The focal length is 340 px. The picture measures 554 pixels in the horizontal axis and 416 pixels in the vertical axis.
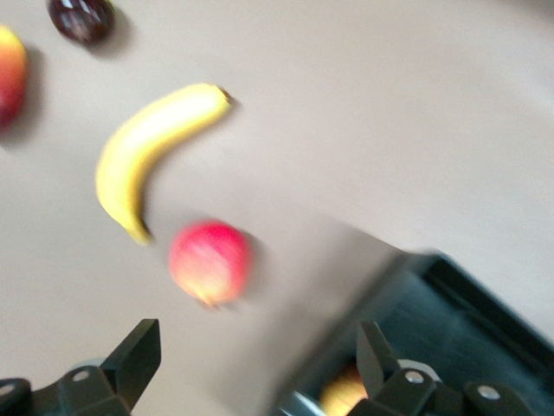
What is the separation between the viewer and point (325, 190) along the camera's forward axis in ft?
1.197

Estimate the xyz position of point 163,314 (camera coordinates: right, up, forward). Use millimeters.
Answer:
(-133, -117, 383)

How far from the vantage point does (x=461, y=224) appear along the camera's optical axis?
0.352 meters

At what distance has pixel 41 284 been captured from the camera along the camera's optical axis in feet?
1.299

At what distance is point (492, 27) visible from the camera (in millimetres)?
348

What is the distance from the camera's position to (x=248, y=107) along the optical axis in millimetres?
372

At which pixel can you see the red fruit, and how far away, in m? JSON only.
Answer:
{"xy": [209, 263], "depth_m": 0.305}

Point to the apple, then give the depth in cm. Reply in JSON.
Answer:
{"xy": [347, 394], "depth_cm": 30.3}

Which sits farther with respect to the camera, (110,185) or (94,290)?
(94,290)

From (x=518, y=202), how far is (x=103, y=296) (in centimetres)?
47.0

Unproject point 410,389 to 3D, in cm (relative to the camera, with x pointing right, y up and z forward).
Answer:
(3.9, -5.3, 9.9)

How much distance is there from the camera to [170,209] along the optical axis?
0.382 m

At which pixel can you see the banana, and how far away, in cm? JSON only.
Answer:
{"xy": [147, 151], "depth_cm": 35.0}

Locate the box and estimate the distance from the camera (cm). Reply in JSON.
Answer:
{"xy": [458, 320], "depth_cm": 35.2}

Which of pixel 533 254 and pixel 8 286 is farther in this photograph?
pixel 8 286

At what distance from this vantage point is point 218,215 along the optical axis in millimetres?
376

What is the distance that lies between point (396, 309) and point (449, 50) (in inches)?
11.05

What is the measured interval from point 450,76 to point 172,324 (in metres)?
0.408

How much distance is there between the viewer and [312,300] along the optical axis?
367 mm

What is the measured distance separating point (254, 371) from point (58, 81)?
1.335 ft
